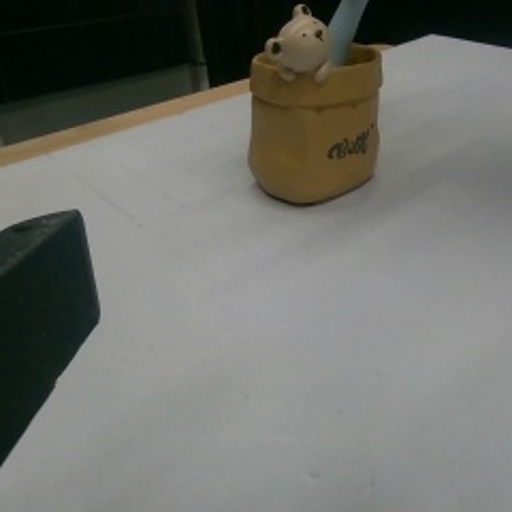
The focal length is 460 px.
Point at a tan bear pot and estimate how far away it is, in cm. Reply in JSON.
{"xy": [314, 126], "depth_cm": 25.2}
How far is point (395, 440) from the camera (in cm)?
15.5
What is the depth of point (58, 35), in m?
1.459
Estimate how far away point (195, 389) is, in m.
0.174
